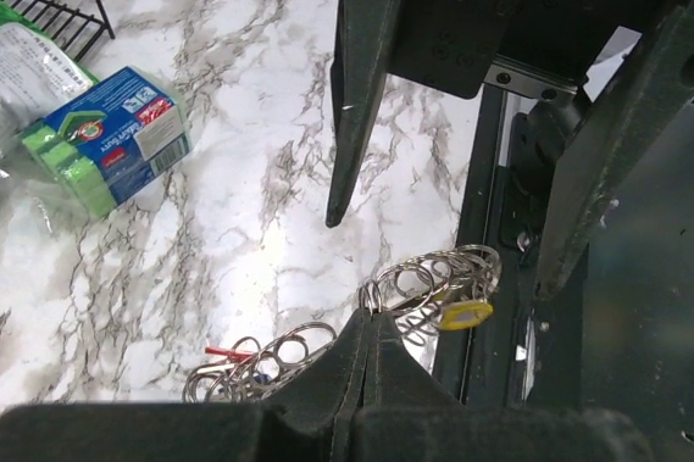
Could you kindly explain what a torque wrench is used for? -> A torque wrench is used to tighten a bolt or nut to a specific torque.
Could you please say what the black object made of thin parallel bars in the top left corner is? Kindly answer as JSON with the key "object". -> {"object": "wire rack"}
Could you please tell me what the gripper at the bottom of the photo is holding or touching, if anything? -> It appears to be touching a tangled bunch of silvery metal rings.
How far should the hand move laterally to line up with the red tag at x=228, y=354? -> From here, 14.4 centimeters left.
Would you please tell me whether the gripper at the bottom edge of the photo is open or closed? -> It looks closed.
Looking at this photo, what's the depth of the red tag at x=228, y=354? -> Roughly 43.4 centimeters from the viewpoint.
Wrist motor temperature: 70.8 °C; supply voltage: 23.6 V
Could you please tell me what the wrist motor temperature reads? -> The wrist motor temperature reads 70.8 °C.
